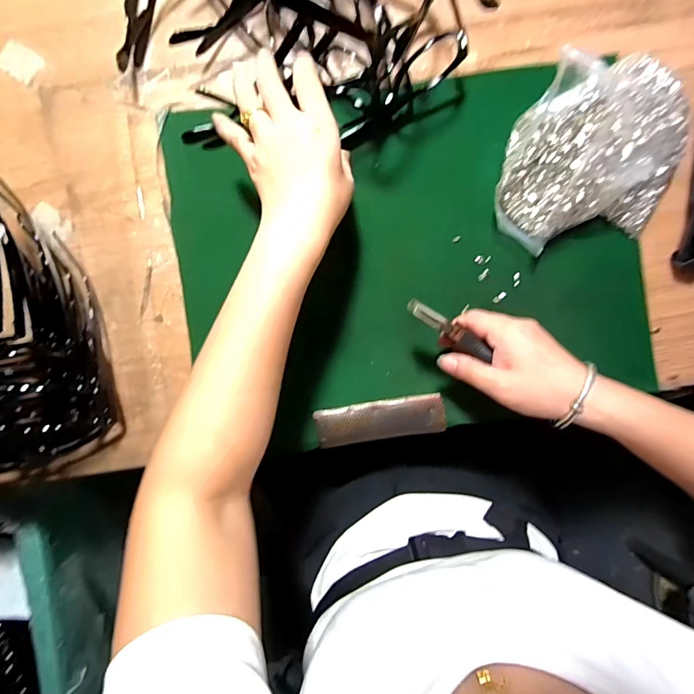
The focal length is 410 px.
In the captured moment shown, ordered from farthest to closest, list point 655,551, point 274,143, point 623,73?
point 655,551, point 623,73, point 274,143

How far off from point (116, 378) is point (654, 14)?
595mm

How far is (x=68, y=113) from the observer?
374 mm

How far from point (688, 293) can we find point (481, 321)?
0.717ft

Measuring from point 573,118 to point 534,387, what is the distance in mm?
238

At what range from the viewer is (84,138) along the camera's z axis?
1.232 feet

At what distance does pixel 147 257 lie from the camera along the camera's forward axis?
0.376 meters

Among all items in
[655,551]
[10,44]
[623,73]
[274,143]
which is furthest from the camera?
[655,551]

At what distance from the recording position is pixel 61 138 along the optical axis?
37.5 centimetres

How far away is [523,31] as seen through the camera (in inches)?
14.74

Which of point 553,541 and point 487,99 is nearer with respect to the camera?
point 487,99

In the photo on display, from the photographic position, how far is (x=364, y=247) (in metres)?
0.372

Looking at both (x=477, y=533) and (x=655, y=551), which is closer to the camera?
(x=477, y=533)

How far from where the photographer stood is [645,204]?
0.357 meters

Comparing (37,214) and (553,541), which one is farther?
(553,541)

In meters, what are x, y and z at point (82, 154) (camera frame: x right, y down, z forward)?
(-0.244, -0.178, 0.375)

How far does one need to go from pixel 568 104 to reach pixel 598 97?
22 millimetres

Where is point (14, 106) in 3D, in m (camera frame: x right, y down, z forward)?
(-0.303, -0.219, 0.370)

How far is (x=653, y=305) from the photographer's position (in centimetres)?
37.7

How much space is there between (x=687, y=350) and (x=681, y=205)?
0.134 m

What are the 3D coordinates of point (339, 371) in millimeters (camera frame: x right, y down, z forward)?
(-7, 23, 378)

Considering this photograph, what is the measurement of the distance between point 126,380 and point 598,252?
1.484 feet

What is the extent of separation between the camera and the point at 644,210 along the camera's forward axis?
1.177 ft
